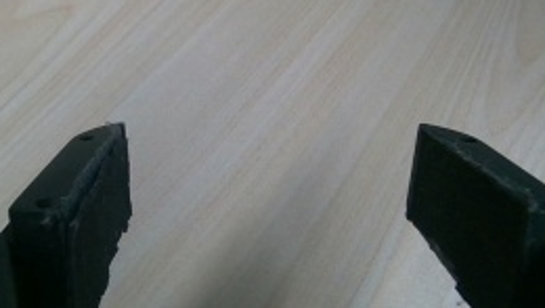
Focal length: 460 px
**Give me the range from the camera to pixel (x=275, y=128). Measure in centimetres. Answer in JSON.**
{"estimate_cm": 17.0}

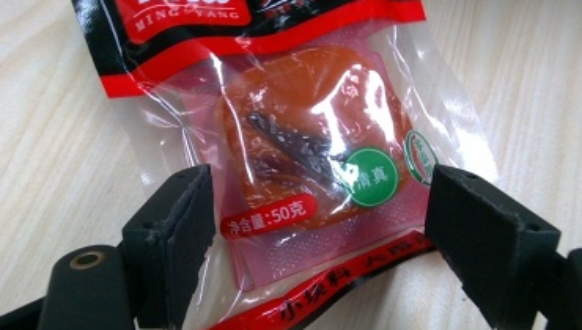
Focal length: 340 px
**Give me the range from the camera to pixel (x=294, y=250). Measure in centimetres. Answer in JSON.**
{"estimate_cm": 8.7}

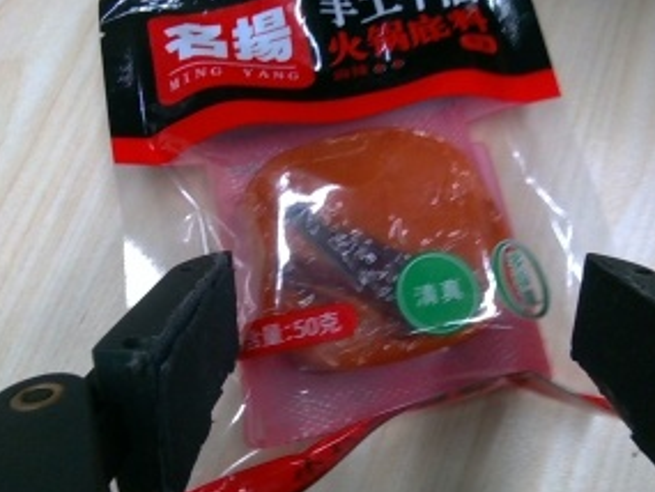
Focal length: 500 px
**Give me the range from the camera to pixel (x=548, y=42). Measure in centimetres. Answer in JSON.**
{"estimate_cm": 14.4}

